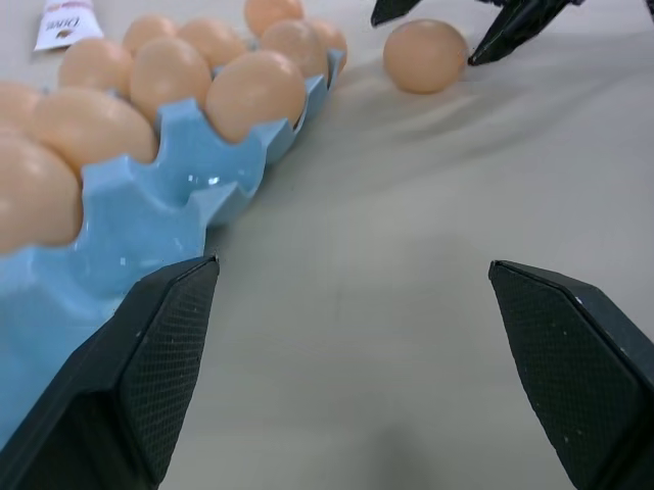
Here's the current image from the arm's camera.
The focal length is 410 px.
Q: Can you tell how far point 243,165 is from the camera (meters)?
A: About 0.175 m.
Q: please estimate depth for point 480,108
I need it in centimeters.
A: About 23.6 cm.
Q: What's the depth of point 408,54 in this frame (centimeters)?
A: About 22.5 cm.
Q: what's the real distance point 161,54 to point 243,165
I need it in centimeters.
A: About 7.2 cm.
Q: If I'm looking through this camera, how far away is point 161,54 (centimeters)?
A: About 19.1 cm.
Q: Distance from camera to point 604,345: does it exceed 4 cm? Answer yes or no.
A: Yes.
